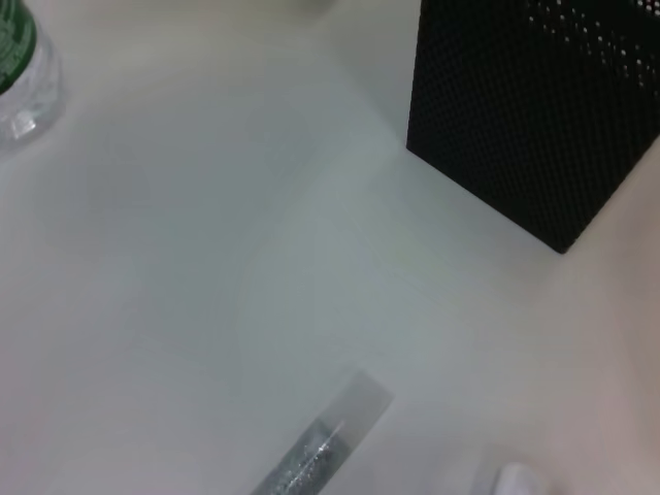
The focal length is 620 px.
the spot at pixel [65, 282] distance to camera (inches): 9.0
distance camera to the spot at pixel [31, 329] (inches): 8.8
nearer to lens (the spot at pixel [43, 108] / the spot at pixel [464, 436]): spot at pixel [464, 436]
depth of the spot at pixel [608, 216] (inches): 9.0
depth at the spot at pixel [304, 152] (inches): 9.6
camera depth of the spot at pixel [395, 256] (inches): 8.9
the spot at pixel [395, 256]–the spot at pixel [43, 108] distance (inches): 5.8
